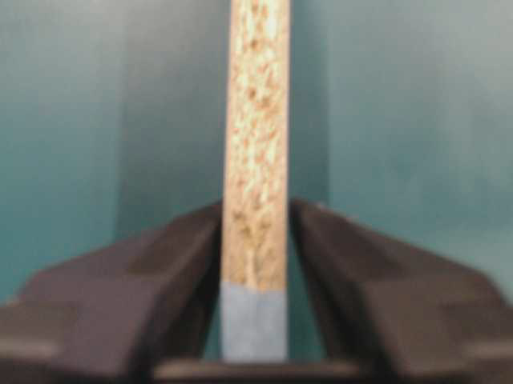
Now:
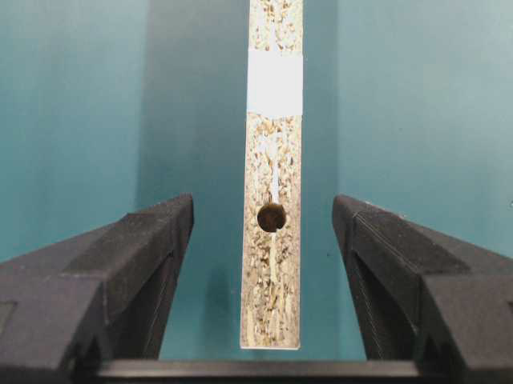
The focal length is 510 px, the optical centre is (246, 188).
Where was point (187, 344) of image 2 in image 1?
out of view
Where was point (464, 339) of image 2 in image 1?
on the gripper
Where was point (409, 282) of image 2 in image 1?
on the gripper
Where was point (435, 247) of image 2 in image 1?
on the gripper
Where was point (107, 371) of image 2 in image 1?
on the gripper
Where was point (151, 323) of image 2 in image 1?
on the gripper
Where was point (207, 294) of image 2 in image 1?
out of view
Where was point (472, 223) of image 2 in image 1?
out of view
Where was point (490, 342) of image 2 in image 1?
on the gripper
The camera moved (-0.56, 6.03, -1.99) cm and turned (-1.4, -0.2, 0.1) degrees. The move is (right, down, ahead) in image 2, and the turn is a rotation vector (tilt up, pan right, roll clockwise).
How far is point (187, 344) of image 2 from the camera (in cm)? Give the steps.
Match in image 1: out of view, so can't triangulate
Estimated depth ≈ 18.2 cm
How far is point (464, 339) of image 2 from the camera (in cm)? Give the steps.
Match in image 1: it moves with the camera, so can't triangulate
Estimated depth ≈ 7.2 cm
